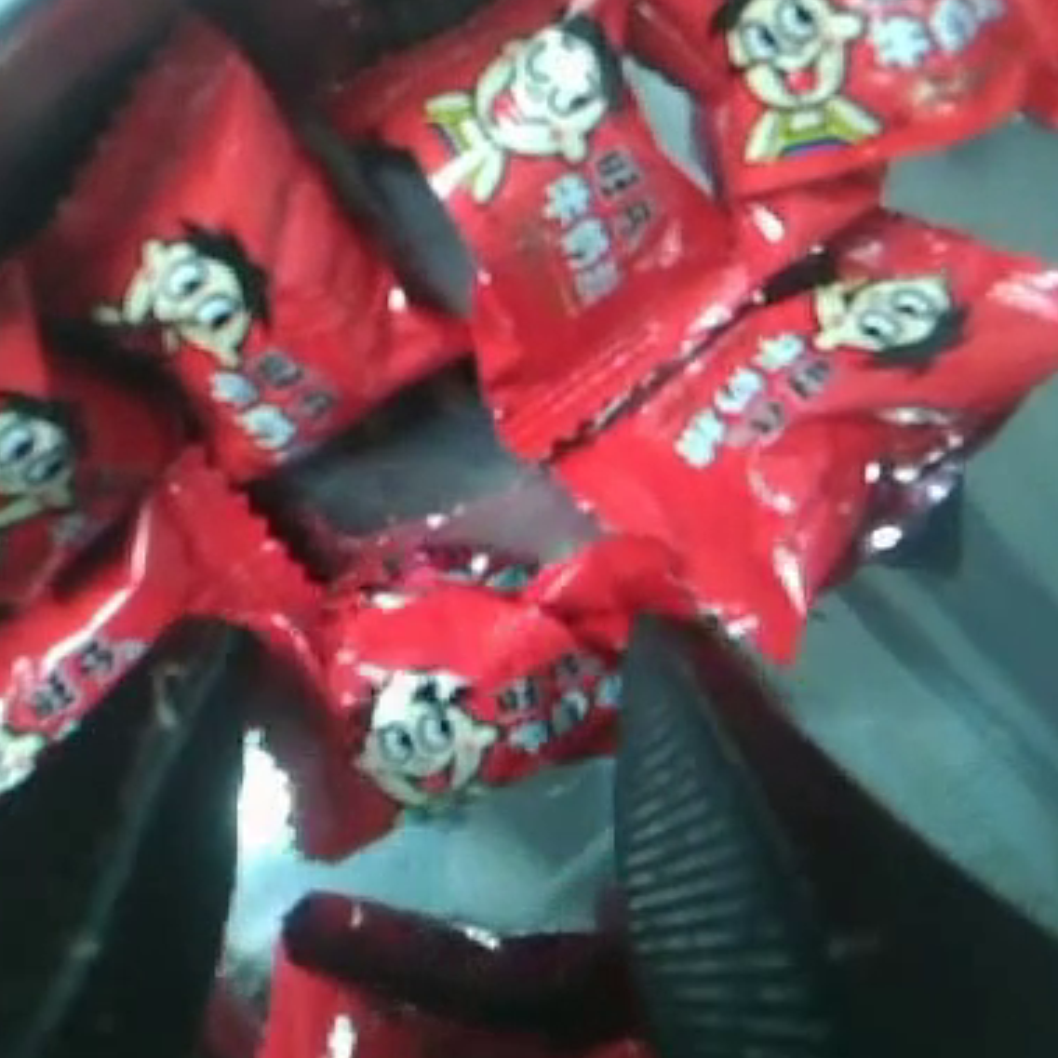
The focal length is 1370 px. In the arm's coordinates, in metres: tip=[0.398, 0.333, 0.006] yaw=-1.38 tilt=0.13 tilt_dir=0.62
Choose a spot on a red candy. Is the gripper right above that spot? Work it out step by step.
Red candy: pixel (205, 247)
Going straight down, the gripper lands at: (437, 717)
Error right in the picture ≈ -0.019 m
Error up in the picture ≈ 0.041 m
Picture right, in the arm's axes = (cos(yaw), sin(yaw)) = (cos(-1.38), sin(-1.38)) = (0.190, -0.982)
Picture up, in the arm's axes = (-sin(yaw), cos(yaw)) = (0.982, 0.190)
Move = error right × picture right + error up × picture up = -0.019 × (0.190, -0.982) + 0.041 × (0.982, 0.190) = (0.037, 0.026) m
Goal = tip + move = (0.398, 0.333) + (0.037, 0.026) = (0.435, 0.359) m
Distance to move = √(0.037² + 0.026²) = 0.045 m
Lined up (within 0.02 m)? 0.045 ≥ 0.02, so no
